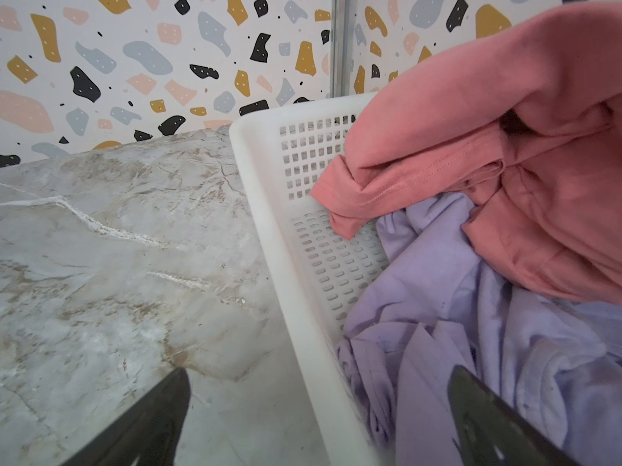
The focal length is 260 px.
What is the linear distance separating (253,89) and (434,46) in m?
0.31

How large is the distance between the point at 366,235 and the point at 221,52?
374 millimetres

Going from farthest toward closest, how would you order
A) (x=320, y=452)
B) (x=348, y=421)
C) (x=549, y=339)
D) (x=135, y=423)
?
(x=320, y=452), (x=549, y=339), (x=348, y=421), (x=135, y=423)

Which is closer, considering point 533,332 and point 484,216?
point 533,332

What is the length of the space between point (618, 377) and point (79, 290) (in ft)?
1.32

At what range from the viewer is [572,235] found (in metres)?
0.15

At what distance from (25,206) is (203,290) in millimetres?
285

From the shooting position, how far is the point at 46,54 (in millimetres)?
362

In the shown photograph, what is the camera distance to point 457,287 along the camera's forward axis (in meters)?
0.19

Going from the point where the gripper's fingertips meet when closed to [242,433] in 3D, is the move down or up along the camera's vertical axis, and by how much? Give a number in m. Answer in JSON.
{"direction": "down", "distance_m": 0.077}

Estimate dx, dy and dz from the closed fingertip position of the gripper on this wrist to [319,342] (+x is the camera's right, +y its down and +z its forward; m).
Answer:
(0.002, -0.006, 0.016)

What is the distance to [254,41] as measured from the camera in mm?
433

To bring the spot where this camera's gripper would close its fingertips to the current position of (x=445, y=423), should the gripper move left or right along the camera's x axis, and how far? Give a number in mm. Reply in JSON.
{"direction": "right", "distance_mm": 68}

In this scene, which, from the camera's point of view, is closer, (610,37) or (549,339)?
(610,37)

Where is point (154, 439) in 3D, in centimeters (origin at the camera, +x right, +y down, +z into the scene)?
(-4.5, 5.6, 7.9)

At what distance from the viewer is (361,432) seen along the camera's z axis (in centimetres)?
9.1

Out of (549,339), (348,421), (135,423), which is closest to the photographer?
(135,423)

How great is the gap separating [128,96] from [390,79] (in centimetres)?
41.1

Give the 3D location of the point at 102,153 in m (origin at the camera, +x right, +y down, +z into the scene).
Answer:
(-0.325, -0.117, 0.420)

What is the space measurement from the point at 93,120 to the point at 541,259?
58.8 cm

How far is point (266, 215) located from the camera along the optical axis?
6.36 inches

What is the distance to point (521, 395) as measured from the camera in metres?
0.14

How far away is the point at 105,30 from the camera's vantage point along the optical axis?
366 mm

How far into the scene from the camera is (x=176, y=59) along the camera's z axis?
0.41 m

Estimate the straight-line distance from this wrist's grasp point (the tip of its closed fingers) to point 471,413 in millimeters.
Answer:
50

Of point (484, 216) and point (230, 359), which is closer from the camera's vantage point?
point (484, 216)

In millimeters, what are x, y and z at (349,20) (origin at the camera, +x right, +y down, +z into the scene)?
(65, -335, 435)
